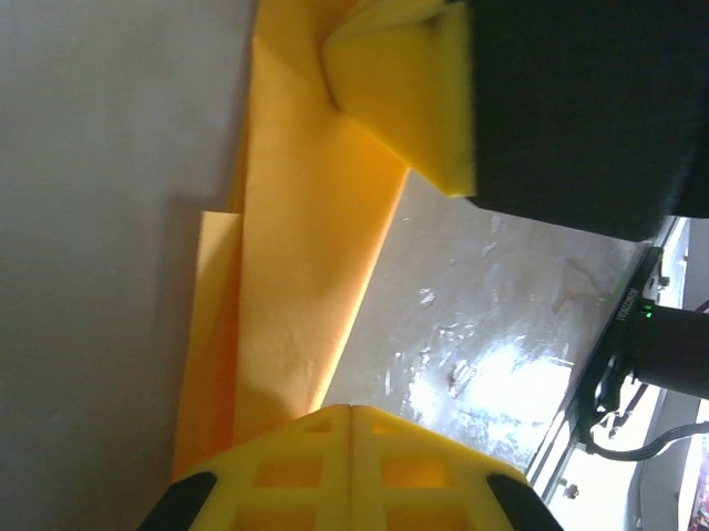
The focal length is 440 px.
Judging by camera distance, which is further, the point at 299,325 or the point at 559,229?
the point at 559,229

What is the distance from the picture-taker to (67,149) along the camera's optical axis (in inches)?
2.41

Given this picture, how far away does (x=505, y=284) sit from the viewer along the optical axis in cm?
17.5

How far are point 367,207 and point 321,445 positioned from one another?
0.187ft

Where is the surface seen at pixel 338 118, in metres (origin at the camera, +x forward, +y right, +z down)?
(0.097, -0.002, -0.033)

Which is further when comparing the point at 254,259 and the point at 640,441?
the point at 640,441

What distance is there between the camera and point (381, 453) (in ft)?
0.233

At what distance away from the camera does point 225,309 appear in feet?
0.272

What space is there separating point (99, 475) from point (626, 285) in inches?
14.76

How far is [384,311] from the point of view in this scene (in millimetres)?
120

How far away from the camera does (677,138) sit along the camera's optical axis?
0.065 metres

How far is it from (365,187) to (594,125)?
5.2 centimetres

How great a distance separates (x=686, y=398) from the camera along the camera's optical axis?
575 millimetres

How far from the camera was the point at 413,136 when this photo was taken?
0.264ft

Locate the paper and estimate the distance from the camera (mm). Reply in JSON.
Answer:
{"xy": [299, 276], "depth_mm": 95}

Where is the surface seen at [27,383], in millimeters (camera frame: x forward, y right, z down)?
(62, -46, 16)

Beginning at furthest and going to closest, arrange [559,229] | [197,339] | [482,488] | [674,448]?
[674,448], [559,229], [197,339], [482,488]

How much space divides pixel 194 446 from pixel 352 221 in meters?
0.059
